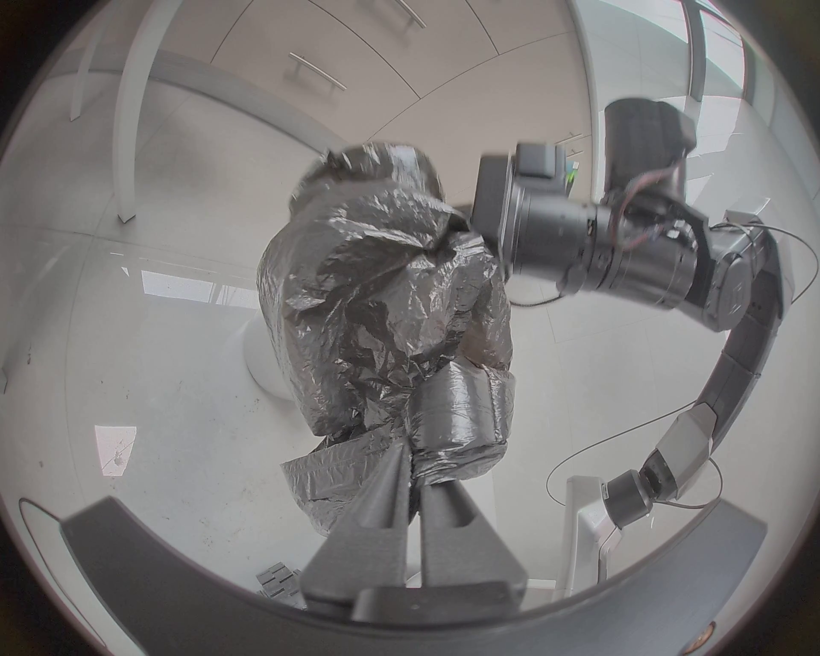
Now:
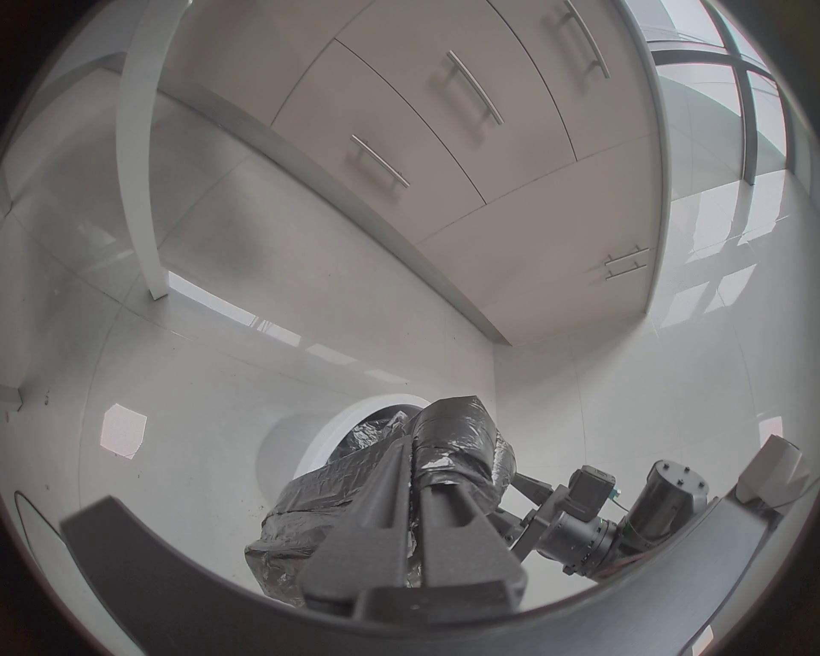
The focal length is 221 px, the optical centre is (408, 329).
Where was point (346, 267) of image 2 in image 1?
[295, 176]
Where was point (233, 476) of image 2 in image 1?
[222, 371]
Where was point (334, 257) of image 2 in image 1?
[282, 168]
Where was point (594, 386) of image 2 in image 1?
hidden
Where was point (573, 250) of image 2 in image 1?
[509, 137]
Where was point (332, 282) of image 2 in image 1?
[284, 189]
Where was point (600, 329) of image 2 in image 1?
hidden
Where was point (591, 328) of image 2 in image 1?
hidden
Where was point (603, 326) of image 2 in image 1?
hidden
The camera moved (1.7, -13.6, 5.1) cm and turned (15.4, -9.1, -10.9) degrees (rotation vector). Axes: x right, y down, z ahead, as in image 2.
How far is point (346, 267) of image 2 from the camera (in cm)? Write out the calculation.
Match in image 1: (295, 176)
Lens distortion: too large to triangulate
Depth ≈ 53.3 cm
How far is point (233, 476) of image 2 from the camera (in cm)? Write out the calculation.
Match in image 1: (222, 371)
Lens distortion: too large to triangulate
Depth ≈ 24.2 cm
